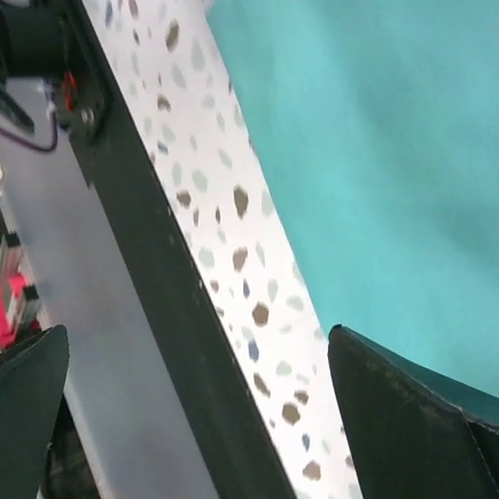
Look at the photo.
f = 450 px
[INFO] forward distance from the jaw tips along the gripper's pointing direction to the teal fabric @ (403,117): 8.8 centimeters.
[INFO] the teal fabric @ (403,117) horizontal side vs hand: Right.
